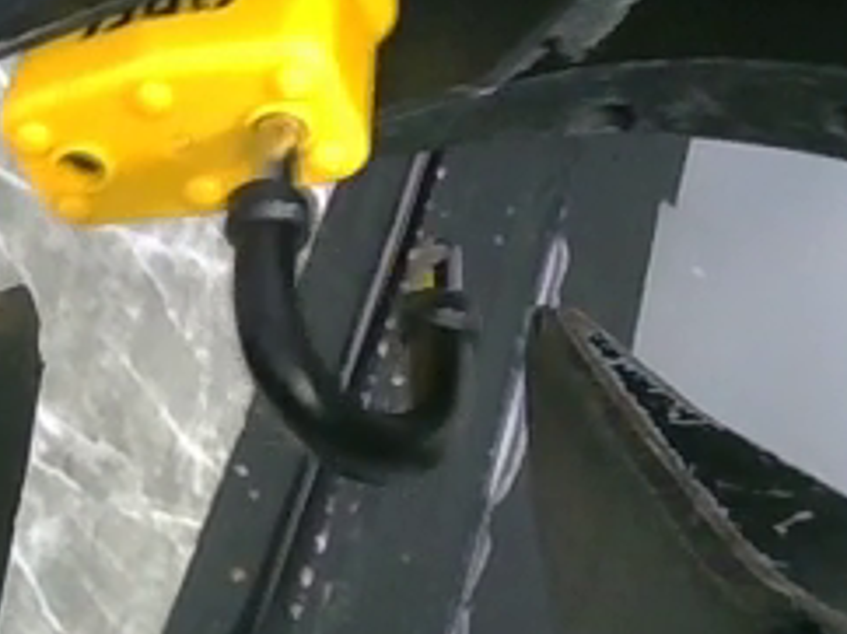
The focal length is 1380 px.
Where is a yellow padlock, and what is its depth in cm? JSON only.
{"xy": [141, 117], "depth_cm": 16.5}
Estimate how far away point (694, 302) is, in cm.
61.3
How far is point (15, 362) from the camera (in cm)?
13.8
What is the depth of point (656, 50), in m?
0.178
